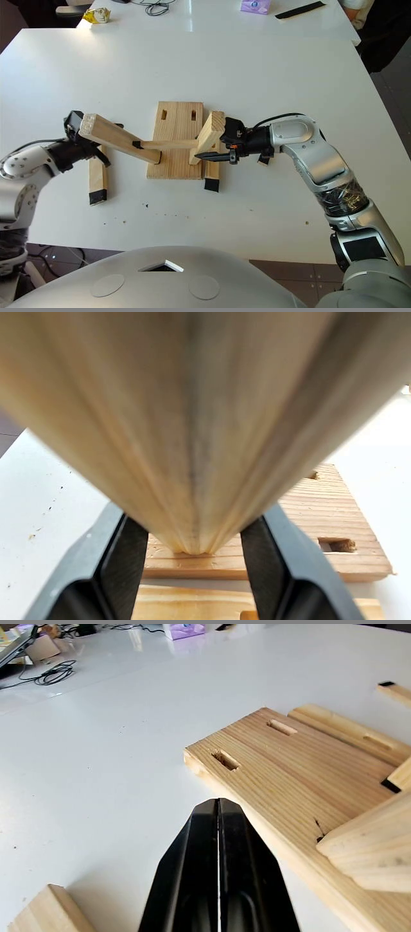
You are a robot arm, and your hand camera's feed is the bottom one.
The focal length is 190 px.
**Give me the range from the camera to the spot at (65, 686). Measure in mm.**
~472mm

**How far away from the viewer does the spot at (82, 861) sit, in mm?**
~176mm

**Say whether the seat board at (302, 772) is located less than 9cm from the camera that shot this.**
No

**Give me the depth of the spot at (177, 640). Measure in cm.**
~65.2cm

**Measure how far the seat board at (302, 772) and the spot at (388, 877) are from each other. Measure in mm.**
~109mm

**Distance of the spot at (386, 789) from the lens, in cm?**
~17.1cm

